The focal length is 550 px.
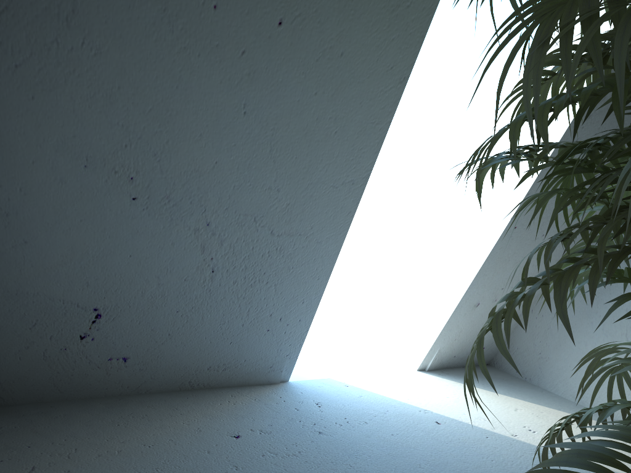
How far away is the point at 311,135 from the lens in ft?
5.20

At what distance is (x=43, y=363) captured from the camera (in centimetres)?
191

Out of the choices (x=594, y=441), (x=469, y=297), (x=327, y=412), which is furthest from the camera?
(x=469, y=297)

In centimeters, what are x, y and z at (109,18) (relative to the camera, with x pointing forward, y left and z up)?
(123, 46, 49)

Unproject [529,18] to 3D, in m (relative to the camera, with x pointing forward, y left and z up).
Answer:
(0.49, -0.19, 0.19)

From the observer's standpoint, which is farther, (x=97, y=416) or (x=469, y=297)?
(x=469, y=297)

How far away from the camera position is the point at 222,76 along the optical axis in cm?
139

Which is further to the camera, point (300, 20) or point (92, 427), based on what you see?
point (92, 427)

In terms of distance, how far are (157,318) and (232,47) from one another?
100 centimetres

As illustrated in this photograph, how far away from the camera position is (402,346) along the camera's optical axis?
2799mm

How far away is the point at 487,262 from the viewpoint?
2.24 metres

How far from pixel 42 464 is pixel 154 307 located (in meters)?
0.56

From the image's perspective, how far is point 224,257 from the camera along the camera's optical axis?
1.81m

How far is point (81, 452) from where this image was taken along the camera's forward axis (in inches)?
65.6

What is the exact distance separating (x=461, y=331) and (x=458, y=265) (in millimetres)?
357

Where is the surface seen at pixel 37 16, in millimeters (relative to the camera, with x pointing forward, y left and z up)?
(1183, 601, 477)

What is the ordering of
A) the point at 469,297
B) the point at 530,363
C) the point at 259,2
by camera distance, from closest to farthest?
the point at 259,2 → the point at 469,297 → the point at 530,363

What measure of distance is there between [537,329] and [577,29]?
4.39ft

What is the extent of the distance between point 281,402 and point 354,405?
289 mm

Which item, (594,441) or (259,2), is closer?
(594,441)

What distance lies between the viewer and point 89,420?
1906mm

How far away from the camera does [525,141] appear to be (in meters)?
2.03

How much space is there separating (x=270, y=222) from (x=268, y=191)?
13 cm
